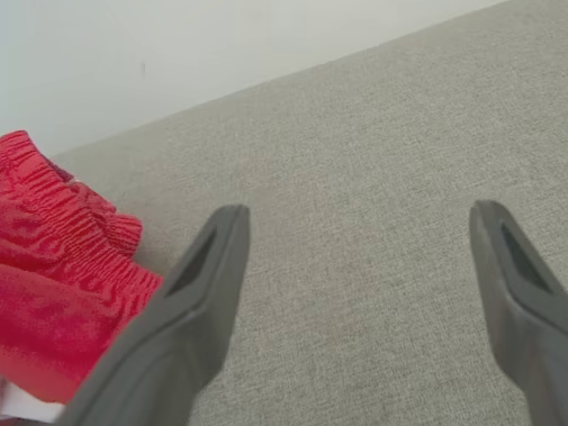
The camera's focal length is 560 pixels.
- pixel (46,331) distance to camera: 22 centimeters
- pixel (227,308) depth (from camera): 10 centimeters
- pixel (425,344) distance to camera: 23 centimeters
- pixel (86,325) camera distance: 22 centimeters
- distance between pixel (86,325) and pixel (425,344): 13 centimeters
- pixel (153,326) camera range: 9 centimeters
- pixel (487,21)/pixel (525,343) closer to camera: Pixel (525,343)
